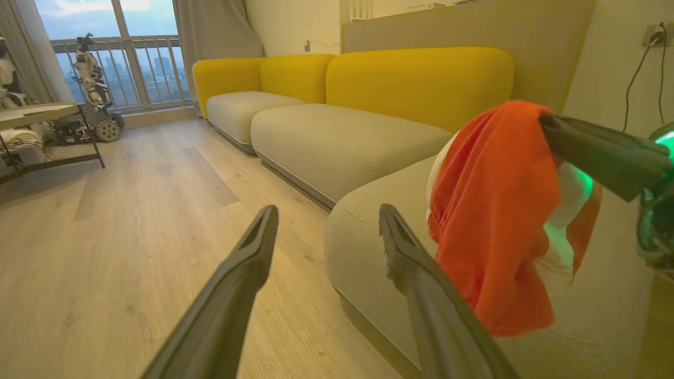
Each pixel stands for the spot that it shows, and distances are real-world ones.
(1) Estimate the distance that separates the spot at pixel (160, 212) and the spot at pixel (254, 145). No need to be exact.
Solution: 0.69 m
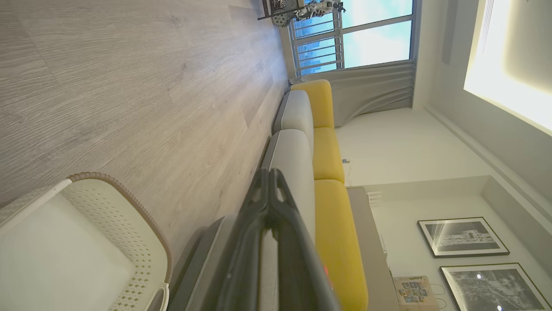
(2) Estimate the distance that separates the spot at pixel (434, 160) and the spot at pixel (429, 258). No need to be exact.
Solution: 1.21 m
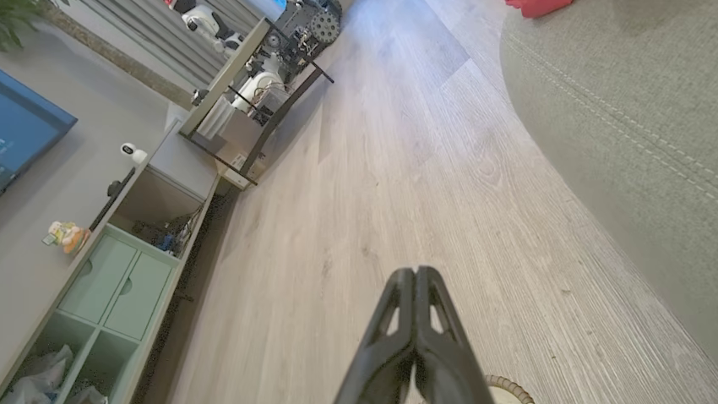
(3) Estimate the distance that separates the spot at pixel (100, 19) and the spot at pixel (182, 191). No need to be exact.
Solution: 1.90 m
